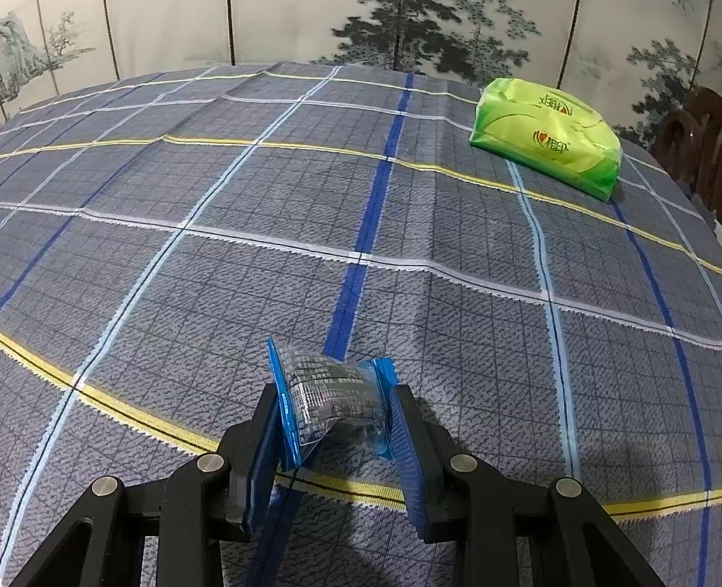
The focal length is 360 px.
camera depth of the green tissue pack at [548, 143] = 0.245m
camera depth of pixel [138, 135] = 0.281m
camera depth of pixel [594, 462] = 0.114m
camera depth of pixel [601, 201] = 0.257m
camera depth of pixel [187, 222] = 0.191m
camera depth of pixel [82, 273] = 0.159m
